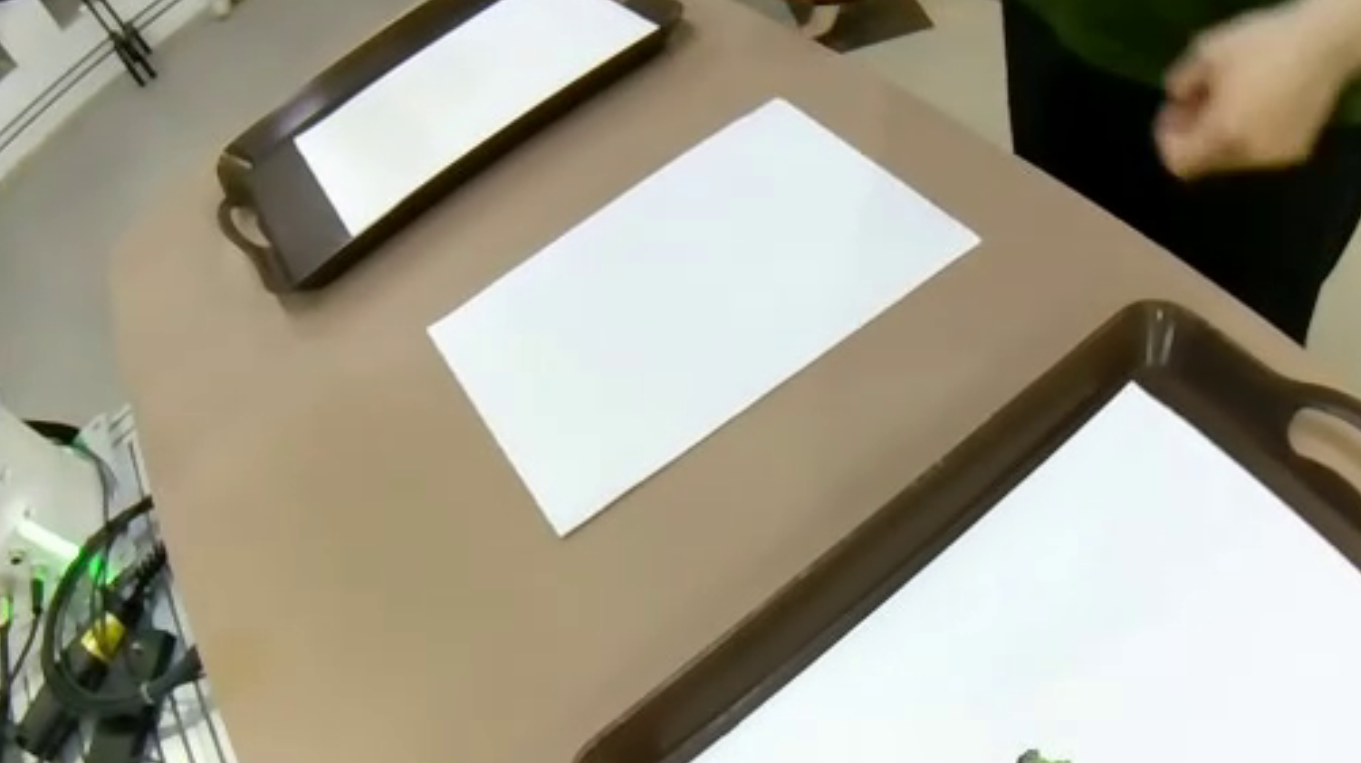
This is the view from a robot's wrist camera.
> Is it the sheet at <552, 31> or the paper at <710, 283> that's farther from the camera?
The sheet is the more distant one.
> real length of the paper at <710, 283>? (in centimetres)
It measures roughly 29.3 cm.
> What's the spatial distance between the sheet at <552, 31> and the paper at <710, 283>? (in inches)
approx 14.7 in
